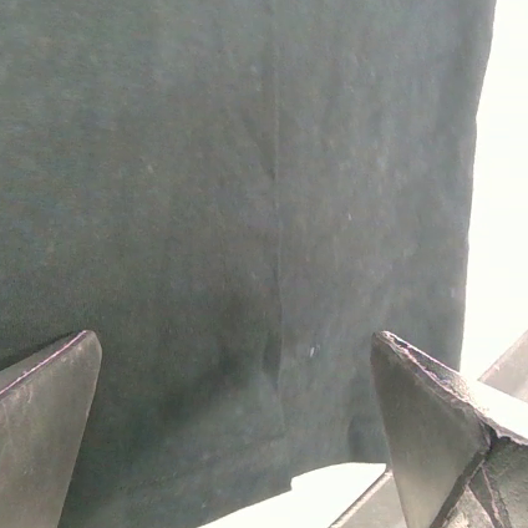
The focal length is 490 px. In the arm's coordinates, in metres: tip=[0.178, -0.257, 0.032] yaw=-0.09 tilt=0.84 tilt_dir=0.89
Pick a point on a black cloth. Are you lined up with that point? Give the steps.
Black cloth: pixel (202, 161)
Spot straight below the gripper: (202, 324)
Offset right in the picture ≈ 0.000 m
Offset up in the picture ≈ 0.054 m
Picture right, in the arm's axes = (cos(yaw), sin(yaw)) = (cos(-0.09), sin(-0.09)) = (0.996, -0.090)
Picture up, in the arm's axes = (-sin(yaw), cos(yaw)) = (0.090, 0.996)
Move = offset right × picture right + offset up × picture up = 0.000 × (0.996, -0.090) + 0.054 × (0.090, 0.996) = (0.005, 0.054) m
Target = tip + move = (0.178, -0.257) + (0.005, 0.054) = (0.183, -0.203) m
Distance to move = √(0.005² + 0.054²) = 0.054 m
Lined up (within 0.02 m)? 0.054 ≥ 0.02, so no
